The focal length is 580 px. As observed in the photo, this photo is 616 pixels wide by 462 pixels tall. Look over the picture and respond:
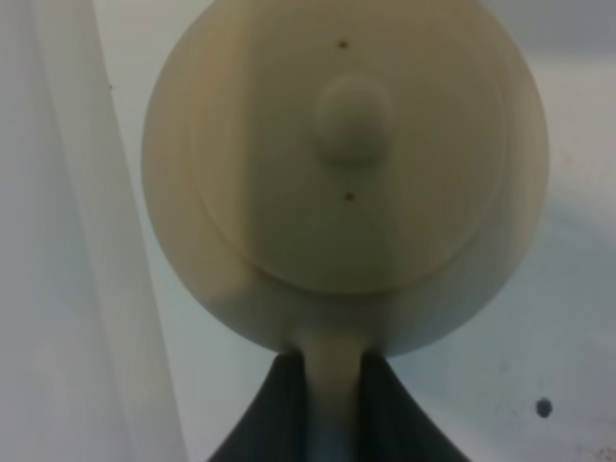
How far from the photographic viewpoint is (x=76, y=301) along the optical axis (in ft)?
1.142

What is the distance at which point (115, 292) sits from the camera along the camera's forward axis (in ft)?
1.093

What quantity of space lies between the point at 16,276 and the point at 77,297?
0.048 metres

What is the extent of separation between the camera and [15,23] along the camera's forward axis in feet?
1.010

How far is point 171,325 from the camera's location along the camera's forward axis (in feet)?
1.056

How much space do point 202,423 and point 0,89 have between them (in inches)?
8.55

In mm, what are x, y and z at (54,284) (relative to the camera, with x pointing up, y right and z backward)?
(-30, -155, -352)

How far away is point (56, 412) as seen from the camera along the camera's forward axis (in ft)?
1.265

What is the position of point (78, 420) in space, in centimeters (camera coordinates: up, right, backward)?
(-12.0, -15.1, -38.0)

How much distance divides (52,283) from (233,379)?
0.433 feet

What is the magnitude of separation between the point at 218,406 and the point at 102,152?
0.489 feet

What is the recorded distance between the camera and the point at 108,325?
0.343 metres

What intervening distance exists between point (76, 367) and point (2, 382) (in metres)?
0.062

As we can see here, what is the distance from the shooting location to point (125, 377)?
352 mm

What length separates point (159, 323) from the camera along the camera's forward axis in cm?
32.7

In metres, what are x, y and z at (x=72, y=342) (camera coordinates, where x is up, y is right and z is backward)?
(-0.066, -0.147, -0.360)

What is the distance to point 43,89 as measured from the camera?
0.312 m

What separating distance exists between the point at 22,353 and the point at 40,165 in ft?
0.431
